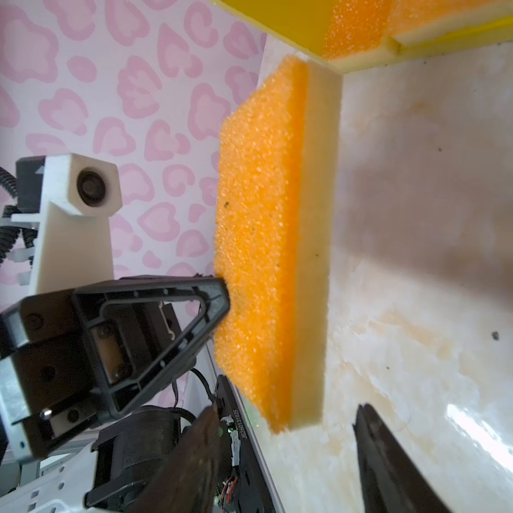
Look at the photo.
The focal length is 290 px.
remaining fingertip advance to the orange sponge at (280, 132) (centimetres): 4.9
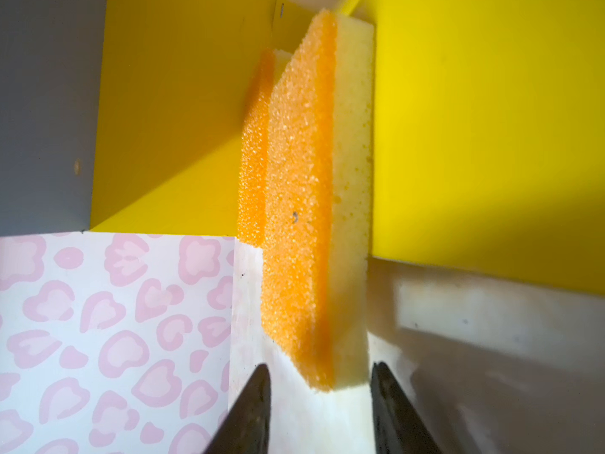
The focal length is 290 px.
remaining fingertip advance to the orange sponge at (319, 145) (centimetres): 3.4
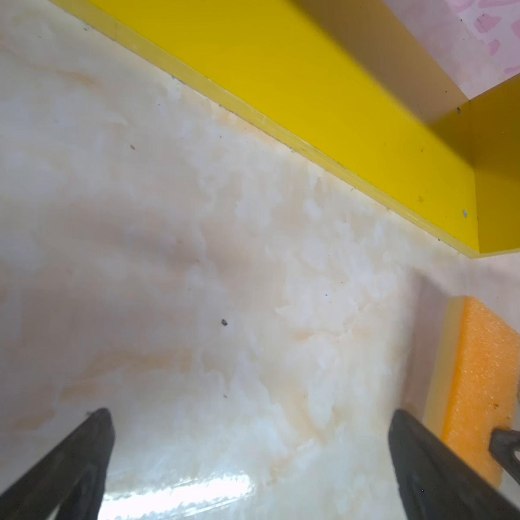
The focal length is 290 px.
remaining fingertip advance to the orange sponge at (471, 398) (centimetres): 8.3
